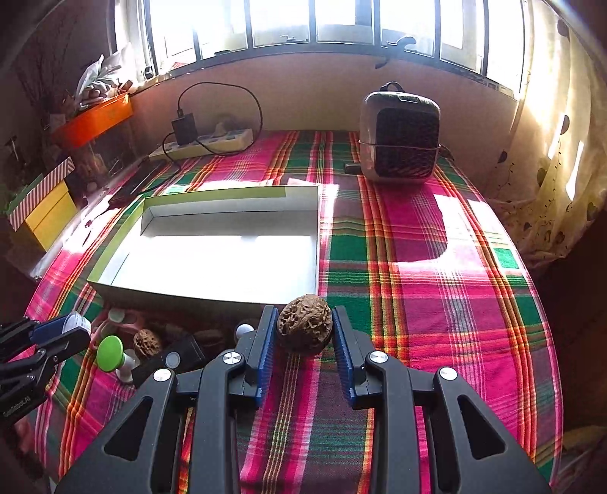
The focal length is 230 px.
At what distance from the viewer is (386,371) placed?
70 mm

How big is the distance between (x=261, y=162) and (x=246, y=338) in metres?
0.35

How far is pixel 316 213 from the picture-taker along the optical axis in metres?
0.27

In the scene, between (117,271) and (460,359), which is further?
(117,271)

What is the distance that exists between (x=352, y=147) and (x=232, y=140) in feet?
0.79

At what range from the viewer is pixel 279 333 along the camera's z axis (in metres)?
0.11

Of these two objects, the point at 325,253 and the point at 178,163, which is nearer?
the point at 325,253

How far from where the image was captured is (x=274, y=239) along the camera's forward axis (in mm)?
242

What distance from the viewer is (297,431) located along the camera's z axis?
122 millimetres

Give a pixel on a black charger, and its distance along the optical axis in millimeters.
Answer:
(185, 131), 422 millimeters

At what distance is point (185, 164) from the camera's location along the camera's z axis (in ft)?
1.38

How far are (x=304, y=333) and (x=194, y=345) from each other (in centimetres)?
9.4

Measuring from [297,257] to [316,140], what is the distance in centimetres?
33.0

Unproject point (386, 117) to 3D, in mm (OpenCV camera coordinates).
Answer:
(104, -170, 240)

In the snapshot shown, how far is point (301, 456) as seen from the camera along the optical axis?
10.9cm

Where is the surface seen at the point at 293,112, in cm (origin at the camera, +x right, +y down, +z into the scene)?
(-2.1, -33.2, 47.2)

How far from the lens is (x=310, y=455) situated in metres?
0.11

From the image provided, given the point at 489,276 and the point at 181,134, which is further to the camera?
the point at 181,134
